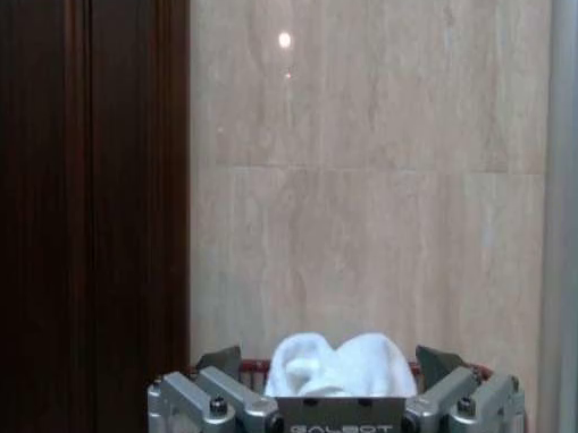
(1) What is the distance between the camera and the towel at (336, 364)?
Solution: 40.5 centimetres.
(2) What is the distance between the camera and pixel (466, 84)?
Solution: 51.5 centimetres.
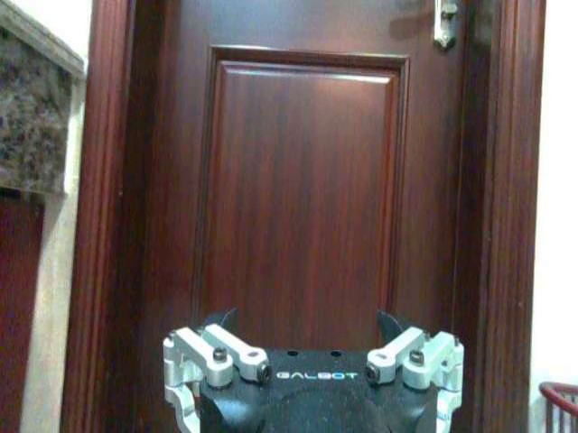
(3) What is the distance between the camera and pixel (377, 75)?
Solution: 64.4 centimetres.
(4) What is the distance between the camera and the hamper at (560, 401)?
Solution: 43.6 centimetres.
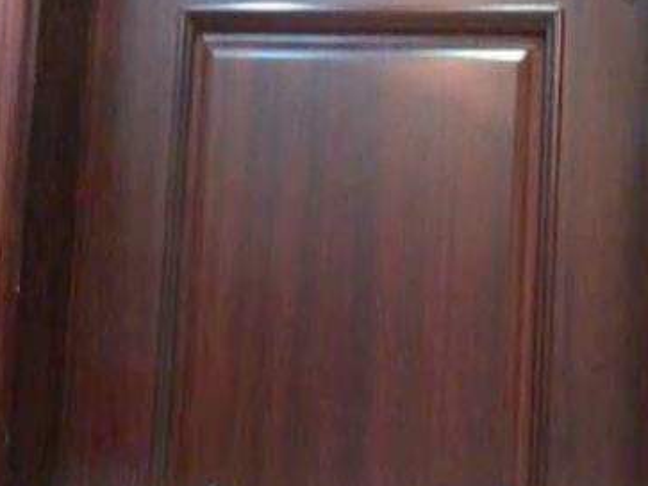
(5) What is the distance between the camera and pixel (254, 367)?
Solution: 66.2 centimetres.
(6) What is the distance between the camera and pixel (34, 385)?
Solution: 63.5 centimetres.
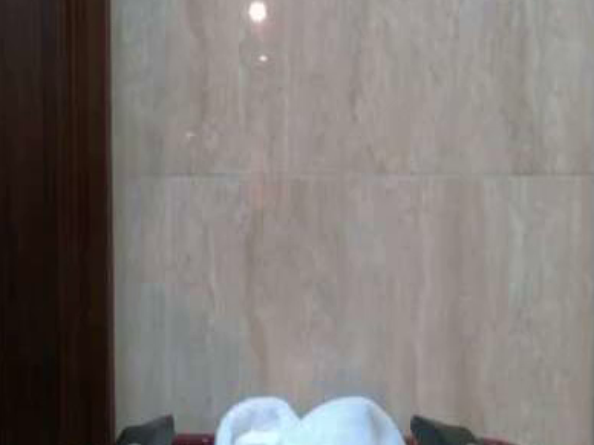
(7) What is the distance between the camera and the white towel at (308, 444)?
Solution: 39.7 centimetres.
(8) What is the distance between the camera and pixel (469, 12)?
Solution: 53.8 centimetres.
